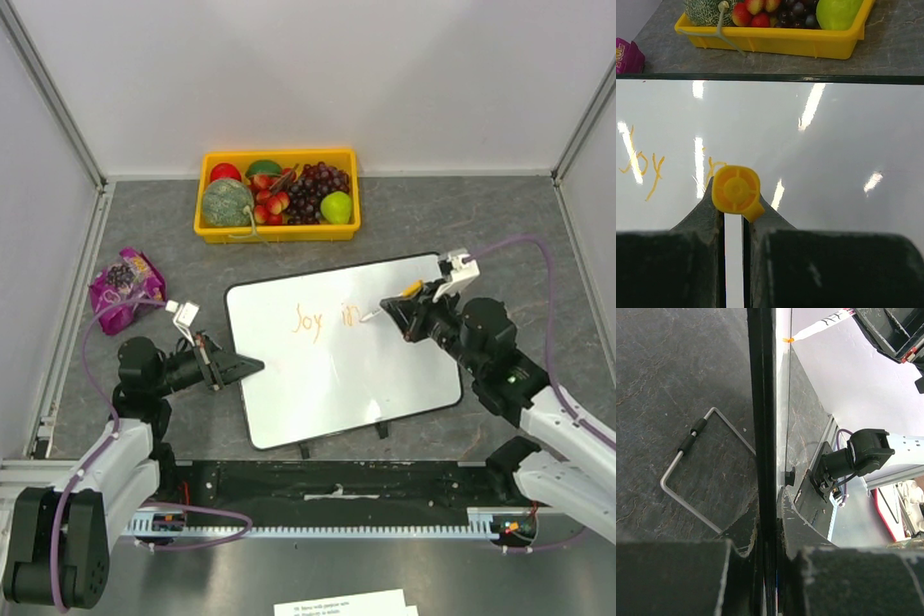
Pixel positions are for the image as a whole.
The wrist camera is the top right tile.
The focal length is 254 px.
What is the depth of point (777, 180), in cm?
20.7
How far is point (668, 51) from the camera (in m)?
0.619
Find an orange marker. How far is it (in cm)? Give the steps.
Position in the image: (736, 189)
Edge pixels: (737, 214), (739, 166)
Size in the image = sqrt((739 - 737)**2 + (214 - 166)**2) = 48 px
Actual size ~ 1.6 cm
Depth = focal length * actual size / size in the image = 254 * 1.6 / 48 = 8.5 cm
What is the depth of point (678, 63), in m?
0.579
